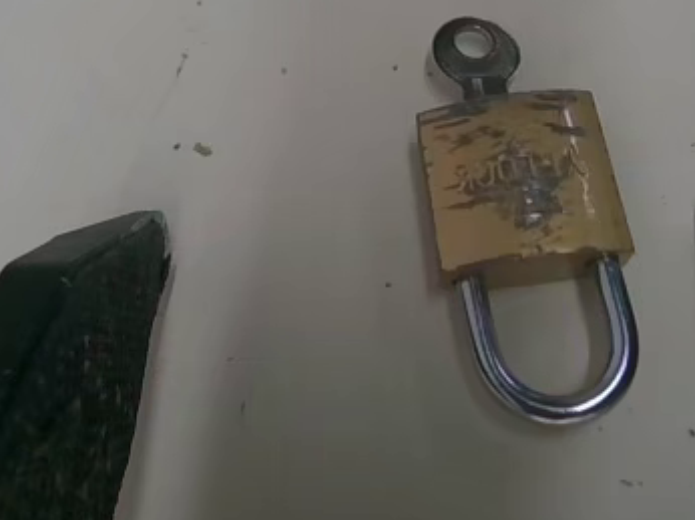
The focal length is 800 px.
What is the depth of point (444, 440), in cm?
9.3
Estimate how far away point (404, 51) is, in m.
0.120
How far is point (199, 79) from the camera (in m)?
0.120
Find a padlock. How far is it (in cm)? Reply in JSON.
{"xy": [523, 189], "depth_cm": 9.7}
